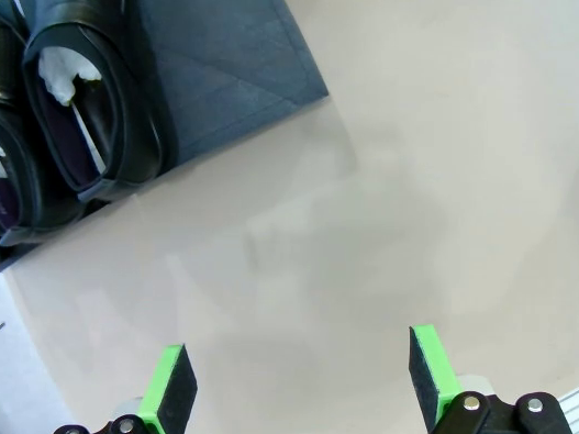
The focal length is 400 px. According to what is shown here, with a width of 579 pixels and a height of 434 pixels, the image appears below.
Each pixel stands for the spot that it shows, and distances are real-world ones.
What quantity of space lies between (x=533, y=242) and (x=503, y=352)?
0.119 meters

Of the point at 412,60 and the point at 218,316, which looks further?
the point at 218,316

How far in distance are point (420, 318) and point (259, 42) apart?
290 millimetres

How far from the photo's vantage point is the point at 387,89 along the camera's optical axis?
35.3 cm

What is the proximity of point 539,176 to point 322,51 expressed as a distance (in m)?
0.245

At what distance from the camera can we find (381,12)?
0.345 meters

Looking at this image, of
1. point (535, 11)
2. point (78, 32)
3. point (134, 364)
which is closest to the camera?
point (78, 32)

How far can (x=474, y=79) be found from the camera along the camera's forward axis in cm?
33.9

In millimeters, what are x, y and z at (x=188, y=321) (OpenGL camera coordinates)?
(-108, -110, -404)

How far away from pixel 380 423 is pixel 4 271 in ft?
1.673

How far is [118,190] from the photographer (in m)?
0.269

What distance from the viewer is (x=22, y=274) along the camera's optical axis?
434 mm

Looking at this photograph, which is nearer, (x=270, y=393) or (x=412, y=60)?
(x=412, y=60)

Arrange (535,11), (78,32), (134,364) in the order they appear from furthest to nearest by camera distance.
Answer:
(134,364) > (535,11) > (78,32)

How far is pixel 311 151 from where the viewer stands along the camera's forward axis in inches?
14.53

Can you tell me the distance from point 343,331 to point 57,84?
336 millimetres

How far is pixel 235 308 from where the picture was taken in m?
0.395

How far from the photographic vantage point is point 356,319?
37.8 centimetres

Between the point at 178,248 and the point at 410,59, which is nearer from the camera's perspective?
the point at 410,59

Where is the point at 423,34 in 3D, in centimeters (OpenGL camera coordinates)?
(12.8, 17.6, -34.2)

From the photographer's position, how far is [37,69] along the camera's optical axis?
0.752ft

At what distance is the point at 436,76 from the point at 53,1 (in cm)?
32.9

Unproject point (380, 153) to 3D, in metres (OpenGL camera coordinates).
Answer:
(0.084, 0.059, -0.360)
